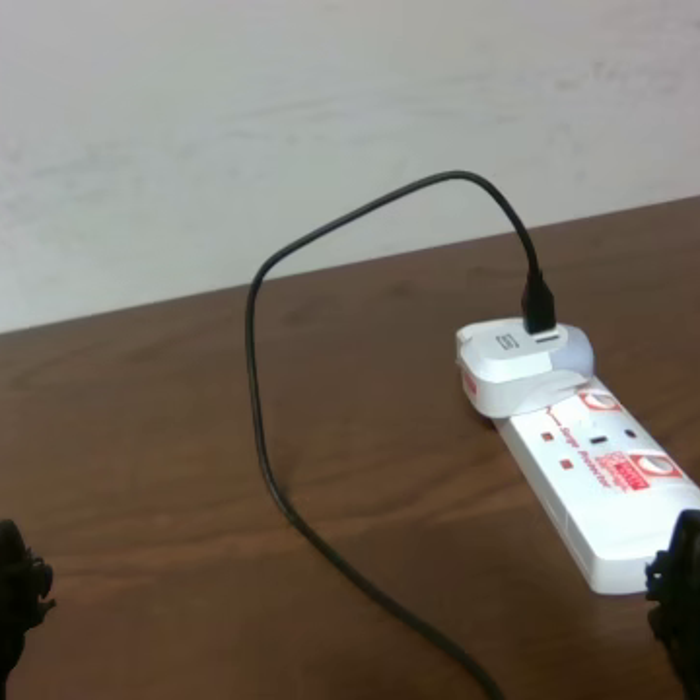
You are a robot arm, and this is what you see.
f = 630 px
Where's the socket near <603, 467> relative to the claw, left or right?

right

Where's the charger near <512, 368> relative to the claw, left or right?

right

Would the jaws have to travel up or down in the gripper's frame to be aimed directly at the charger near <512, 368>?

down

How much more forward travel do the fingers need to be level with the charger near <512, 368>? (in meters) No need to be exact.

0.23 m

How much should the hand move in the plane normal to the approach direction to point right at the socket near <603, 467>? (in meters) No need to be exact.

right 0.13 m, down 0.11 m

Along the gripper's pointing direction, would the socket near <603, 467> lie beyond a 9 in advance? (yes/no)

no

